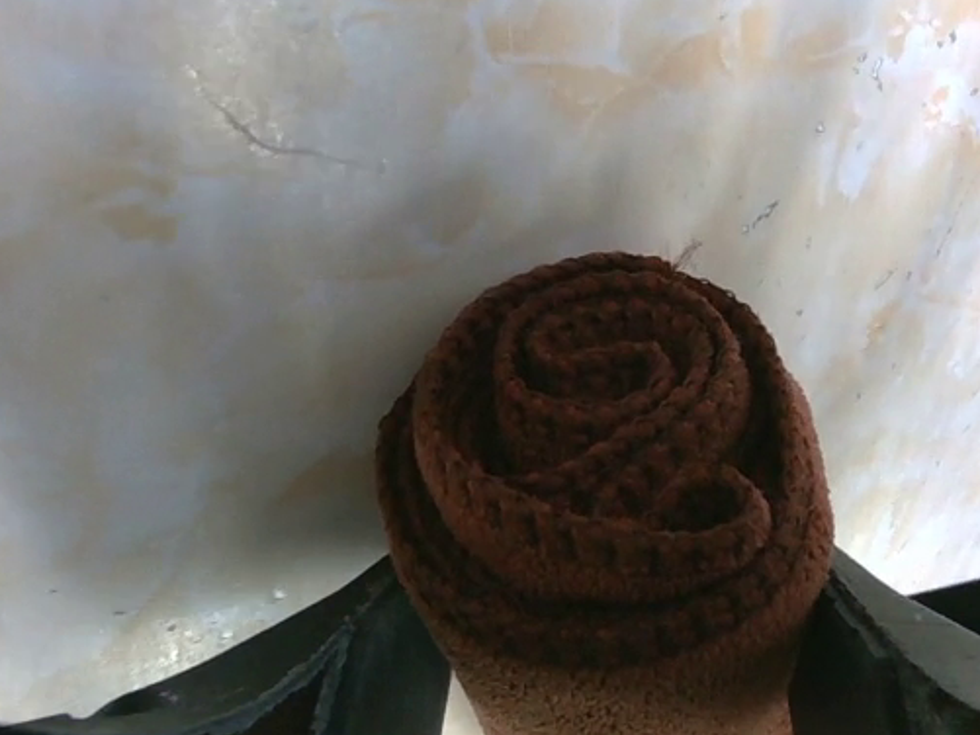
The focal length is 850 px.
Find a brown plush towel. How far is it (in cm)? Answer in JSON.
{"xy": [603, 472], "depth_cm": 10.1}
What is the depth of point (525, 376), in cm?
11.0
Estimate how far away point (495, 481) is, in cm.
10.0
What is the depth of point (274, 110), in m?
0.098
